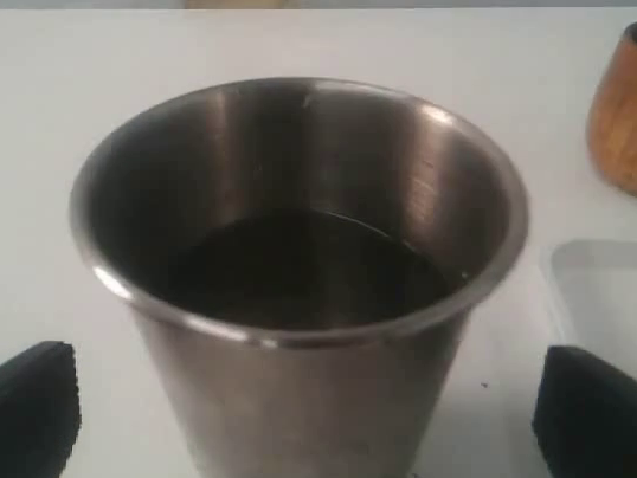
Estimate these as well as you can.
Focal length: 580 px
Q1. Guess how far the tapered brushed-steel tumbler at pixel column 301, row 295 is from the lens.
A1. 17.2 centimeters

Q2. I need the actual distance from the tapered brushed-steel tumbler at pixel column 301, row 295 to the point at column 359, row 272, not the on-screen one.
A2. 1.8 centimeters

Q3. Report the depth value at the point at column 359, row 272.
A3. 16.9 centimeters

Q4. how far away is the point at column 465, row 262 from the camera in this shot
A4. 14.0 centimeters

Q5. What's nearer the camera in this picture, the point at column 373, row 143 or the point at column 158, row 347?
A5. the point at column 158, row 347

